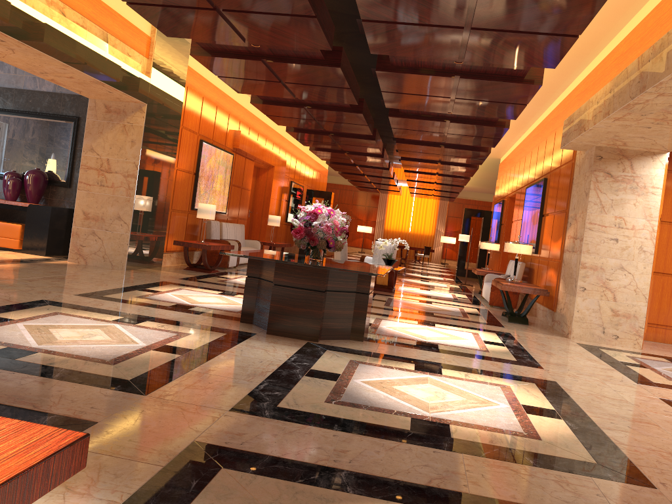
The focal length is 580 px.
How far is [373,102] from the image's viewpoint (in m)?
13.6

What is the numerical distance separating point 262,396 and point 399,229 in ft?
97.0

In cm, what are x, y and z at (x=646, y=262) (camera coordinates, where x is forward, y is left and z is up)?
(802, -428, -47)

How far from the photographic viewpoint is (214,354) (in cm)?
461

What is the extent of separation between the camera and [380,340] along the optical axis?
616 cm

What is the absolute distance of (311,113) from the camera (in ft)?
37.7

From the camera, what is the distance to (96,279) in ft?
26.1

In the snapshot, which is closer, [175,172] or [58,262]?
[58,262]

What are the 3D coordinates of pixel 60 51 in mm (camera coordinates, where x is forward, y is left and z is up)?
(7203, 3410, 2195)

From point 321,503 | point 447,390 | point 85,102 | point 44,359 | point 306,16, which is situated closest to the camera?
point 321,503

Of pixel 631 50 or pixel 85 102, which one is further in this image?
pixel 85 102

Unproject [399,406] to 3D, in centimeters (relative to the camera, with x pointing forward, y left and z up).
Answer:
(383, -42, -117)

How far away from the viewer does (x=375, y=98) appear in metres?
13.1

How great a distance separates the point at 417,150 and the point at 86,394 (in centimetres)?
1183

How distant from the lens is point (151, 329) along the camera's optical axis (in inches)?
205

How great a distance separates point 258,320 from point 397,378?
6.40 ft

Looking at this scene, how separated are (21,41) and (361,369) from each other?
525 centimetres

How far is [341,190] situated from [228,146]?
20158 millimetres

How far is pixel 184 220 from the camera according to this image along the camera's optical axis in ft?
38.3

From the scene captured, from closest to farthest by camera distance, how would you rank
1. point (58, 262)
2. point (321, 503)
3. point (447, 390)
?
point (321, 503), point (447, 390), point (58, 262)

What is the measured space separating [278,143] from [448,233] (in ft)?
55.6

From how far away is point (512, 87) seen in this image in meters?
7.75

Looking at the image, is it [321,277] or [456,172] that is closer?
[321,277]
